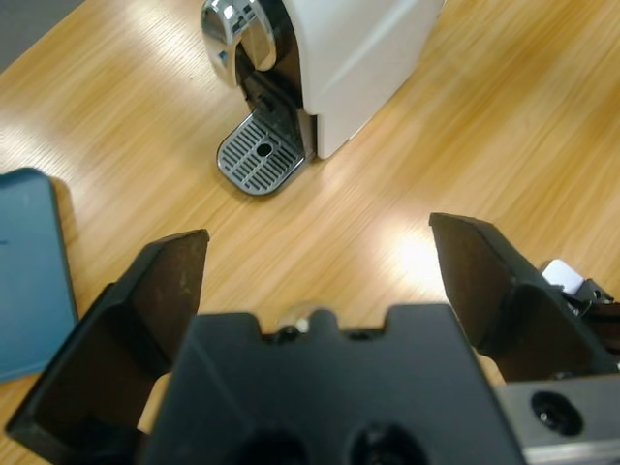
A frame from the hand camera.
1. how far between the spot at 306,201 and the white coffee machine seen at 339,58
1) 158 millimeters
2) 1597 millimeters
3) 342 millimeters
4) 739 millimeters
1
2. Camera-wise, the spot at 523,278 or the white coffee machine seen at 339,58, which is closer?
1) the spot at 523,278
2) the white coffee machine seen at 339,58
1
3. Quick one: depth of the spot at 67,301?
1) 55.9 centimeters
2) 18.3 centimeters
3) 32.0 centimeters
3
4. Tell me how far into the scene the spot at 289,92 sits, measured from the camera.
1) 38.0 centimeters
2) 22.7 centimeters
2
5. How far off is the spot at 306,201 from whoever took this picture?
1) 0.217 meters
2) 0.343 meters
2
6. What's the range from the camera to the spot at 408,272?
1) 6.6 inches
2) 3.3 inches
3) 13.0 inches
3
